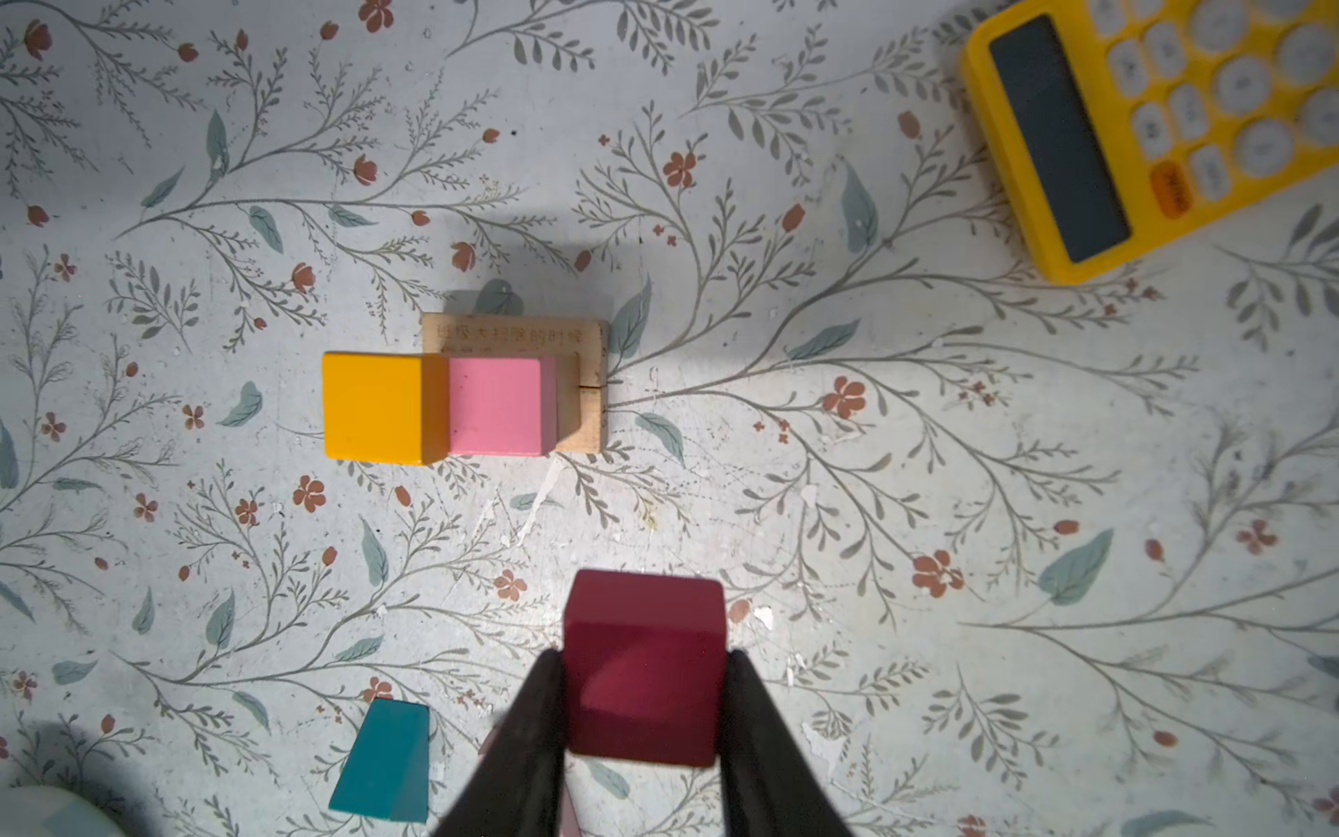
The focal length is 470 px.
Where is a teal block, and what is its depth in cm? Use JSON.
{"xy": [383, 780], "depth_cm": 20.8}
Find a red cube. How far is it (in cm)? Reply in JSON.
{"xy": [644, 626], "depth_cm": 8.3}
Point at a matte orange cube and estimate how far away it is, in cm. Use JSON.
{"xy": [388, 393], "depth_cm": 13.1}
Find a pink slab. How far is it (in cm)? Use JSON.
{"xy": [504, 390], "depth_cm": 14.2}
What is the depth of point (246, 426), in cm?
22.3
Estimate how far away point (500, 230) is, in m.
0.198
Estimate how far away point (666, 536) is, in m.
0.201
